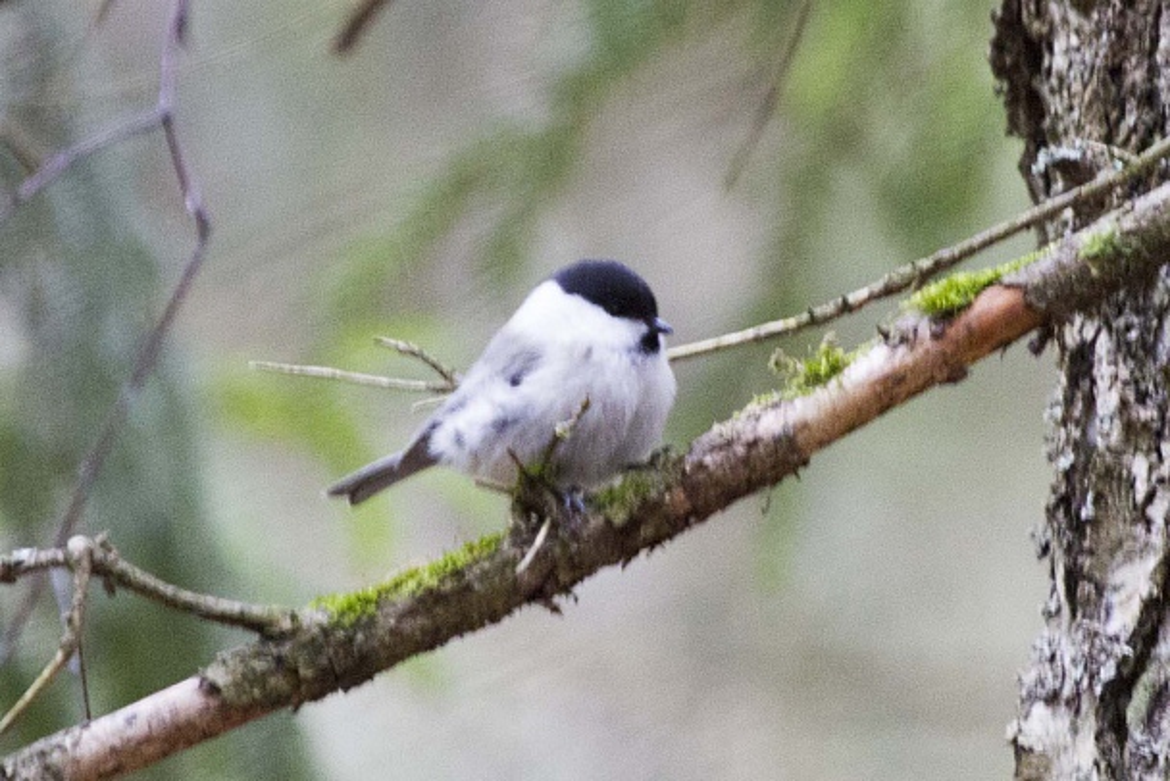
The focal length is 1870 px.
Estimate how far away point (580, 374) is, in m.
0.541
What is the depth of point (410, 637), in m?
0.421
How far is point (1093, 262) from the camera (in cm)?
41.6
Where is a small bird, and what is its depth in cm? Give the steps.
Location: (553, 391)
Edge pixels: (353, 503), (664, 322)
Apparent size = sqrt((664 - 353)^2 + (503 - 322)^2) = 360 px
Physical size: about 10.5 cm
Depth = focal length * physical size / apparent size = 1870 * 10.5 / 360 = 54.5 cm
